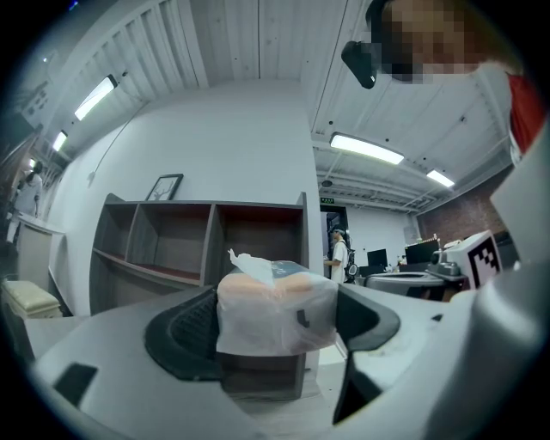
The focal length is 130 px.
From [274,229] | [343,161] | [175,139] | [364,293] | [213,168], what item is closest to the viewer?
[364,293]

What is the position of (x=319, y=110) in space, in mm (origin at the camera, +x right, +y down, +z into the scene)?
(531, -1341, 1270)

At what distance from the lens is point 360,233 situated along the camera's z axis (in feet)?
9.387

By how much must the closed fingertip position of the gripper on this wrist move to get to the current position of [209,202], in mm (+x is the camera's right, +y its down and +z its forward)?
(-195, -101, 228)

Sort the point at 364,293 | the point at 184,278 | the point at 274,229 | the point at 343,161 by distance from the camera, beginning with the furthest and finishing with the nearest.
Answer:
the point at 343,161
the point at 274,229
the point at 184,278
the point at 364,293

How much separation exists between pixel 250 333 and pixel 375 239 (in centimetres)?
375.4

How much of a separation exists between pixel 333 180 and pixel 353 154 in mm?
589

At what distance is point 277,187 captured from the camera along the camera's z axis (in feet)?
1.692

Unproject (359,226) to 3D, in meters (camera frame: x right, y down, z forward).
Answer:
(2.094, 0.177, 2.916)

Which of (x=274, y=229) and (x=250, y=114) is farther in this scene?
(x=250, y=114)

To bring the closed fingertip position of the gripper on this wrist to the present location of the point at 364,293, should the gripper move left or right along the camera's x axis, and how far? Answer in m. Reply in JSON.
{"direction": "right", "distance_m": 0.059}

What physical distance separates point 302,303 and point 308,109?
1.883 metres

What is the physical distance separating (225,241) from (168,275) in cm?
20.4

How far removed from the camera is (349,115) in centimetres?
125.8

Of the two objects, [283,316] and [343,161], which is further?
[343,161]

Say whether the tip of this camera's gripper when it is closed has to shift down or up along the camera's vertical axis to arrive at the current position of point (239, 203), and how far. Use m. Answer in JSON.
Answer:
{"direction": "up", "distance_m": 0.098}

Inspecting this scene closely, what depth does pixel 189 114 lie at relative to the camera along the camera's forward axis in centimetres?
71.2

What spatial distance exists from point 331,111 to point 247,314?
77.33 inches

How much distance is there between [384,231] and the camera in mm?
2882

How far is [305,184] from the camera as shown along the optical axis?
52.7 centimetres

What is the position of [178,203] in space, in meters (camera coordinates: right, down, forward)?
(-0.294, -0.049, 0.335)

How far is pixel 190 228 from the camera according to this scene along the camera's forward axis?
43.6 centimetres

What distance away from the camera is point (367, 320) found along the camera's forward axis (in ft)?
0.199

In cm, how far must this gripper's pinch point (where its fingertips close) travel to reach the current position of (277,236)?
34.1

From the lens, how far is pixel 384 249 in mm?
1944

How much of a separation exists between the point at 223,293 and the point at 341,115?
2026 millimetres

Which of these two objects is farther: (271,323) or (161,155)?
(161,155)
